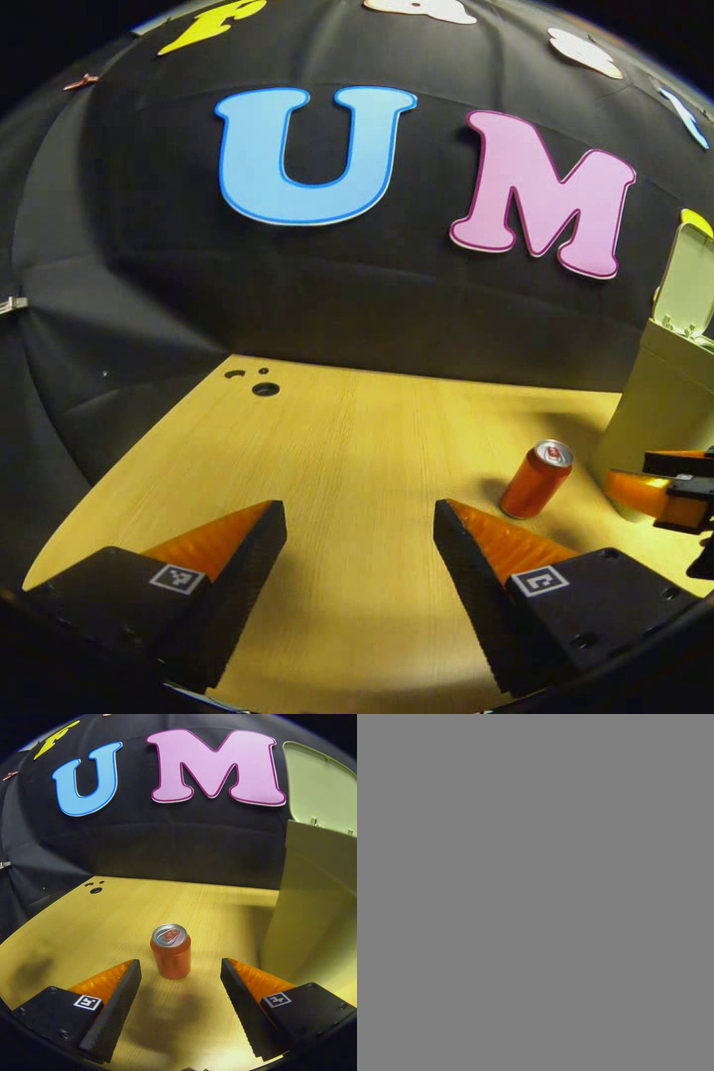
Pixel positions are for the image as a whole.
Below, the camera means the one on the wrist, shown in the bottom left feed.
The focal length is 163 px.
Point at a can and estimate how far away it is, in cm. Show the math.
Pixel: (170, 951)
Opposite edges: (152, 951), (190, 951)
Size in pixels = 190 − 152 = 38 px
Actual size ≈ 5.7 cm
Depth = focal length × actual size / size in pixels = 163 × 5.7 / 38 = 24.4 cm
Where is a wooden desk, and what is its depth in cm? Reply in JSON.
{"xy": [66, 930], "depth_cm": 40.6}
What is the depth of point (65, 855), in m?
0.620
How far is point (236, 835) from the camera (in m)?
0.415
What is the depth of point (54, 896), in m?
0.697
